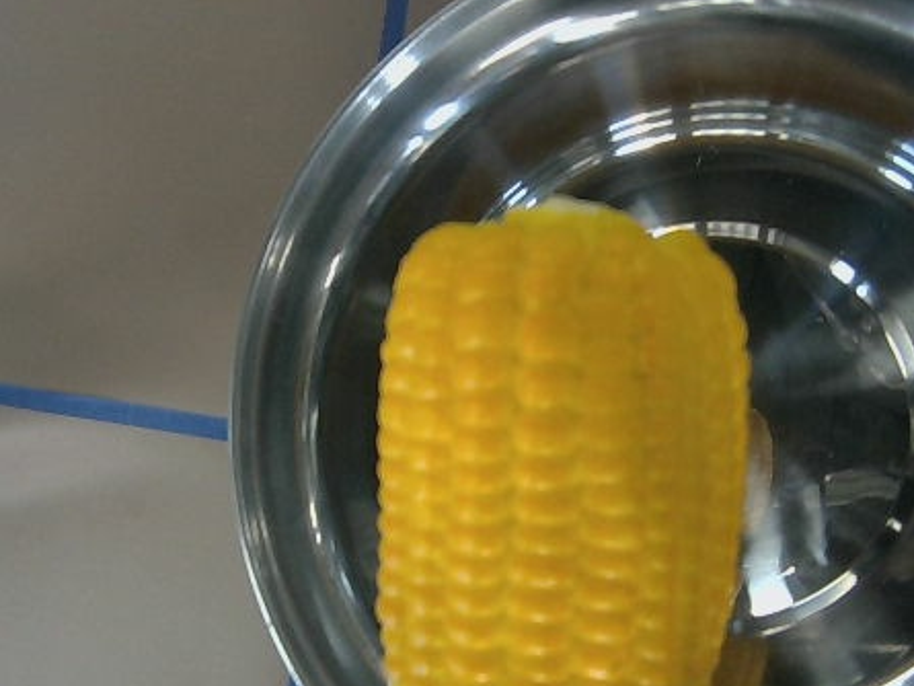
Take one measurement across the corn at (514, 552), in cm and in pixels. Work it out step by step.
Actual span ≈ 4.7 cm
Edge pixels: (381, 552), (736, 552)
Span in the image = 736 - 381 = 355 px
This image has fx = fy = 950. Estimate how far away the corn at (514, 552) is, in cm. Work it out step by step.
Depth = focal length * actual span / span in the image = 950 * 4.7 / 355 = 12.6 cm
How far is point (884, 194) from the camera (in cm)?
29.8
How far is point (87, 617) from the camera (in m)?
0.434
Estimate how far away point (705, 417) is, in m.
0.120
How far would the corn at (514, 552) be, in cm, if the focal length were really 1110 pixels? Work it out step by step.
Depth = focal length * actual span / span in the image = 1110 * 4.7 / 355 = 14.7 cm
